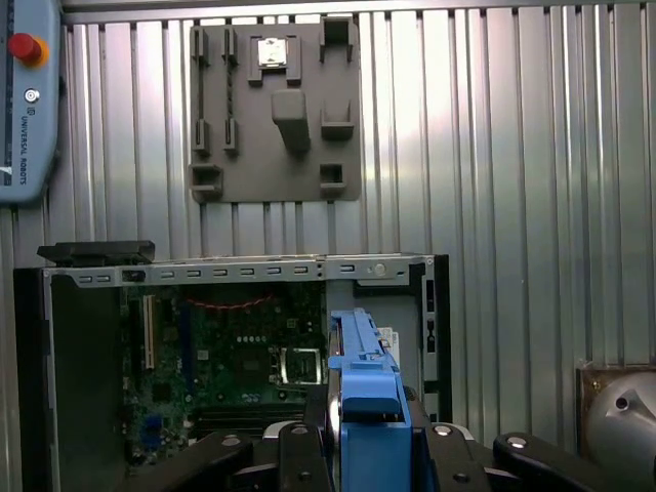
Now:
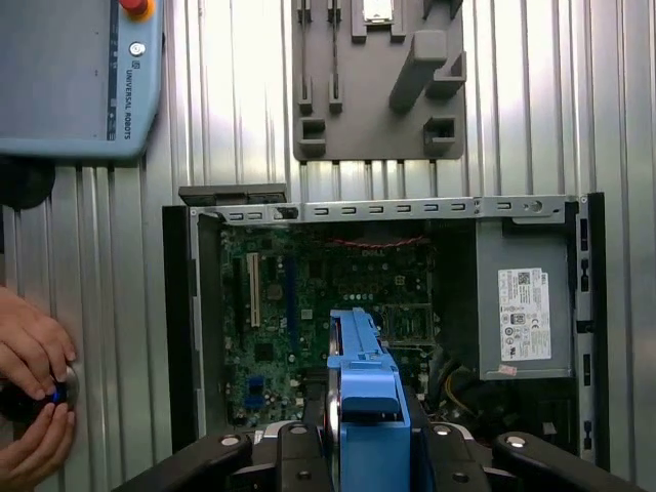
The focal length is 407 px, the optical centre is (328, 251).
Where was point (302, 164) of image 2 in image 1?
[202, 206]
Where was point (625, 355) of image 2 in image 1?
[524, 394]
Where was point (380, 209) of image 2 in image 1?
[224, 272]
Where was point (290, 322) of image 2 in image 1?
[186, 363]
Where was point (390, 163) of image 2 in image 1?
[288, 204]
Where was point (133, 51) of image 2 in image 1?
[28, 98]
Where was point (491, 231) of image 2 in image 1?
[342, 290]
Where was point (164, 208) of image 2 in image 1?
[15, 271]
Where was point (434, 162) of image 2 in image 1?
[332, 203]
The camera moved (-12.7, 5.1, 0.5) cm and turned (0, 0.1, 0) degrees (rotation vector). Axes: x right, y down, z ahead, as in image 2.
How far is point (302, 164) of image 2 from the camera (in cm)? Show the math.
In image 1: (202, 206)
Lens distortion: small
Without the rotation = (202, 206) rotated by (0, -0.1, 0) degrees = (201, 206)
Shift in x = 201 − 302 = -101 px
Pixels from centre = 201 − 328 = -127 px
Depth = (focal length × move right − pixels from centre × move ahead) ÷ shift = (407 × (-12.7) − (-127) × 0.5) ÷ (-101) = (-5168.9 − (-63.5)) ÷ (-101) = -5105.4 ÷ (-101) = 50.5 cm
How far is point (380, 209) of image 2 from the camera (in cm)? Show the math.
In image 1: (224, 272)
Lens distortion: small
Without the rotation = (224, 272) rotated by (0, -0.1, 0) degrees = (223, 272)
Shift in x = 223 − 380 = -157 px
Pixels from centre = 223 − 328 = -105 px
Depth = (focal length × move right − pixels from centre × move ahead) ÷ shift = (407 × (-12.7) − (-105) × 0.5) ÷ (-157) = (-5168.9 − (-52.5)) ÷ (-157) = -5116.4 ÷ (-157) = 32.6 cm
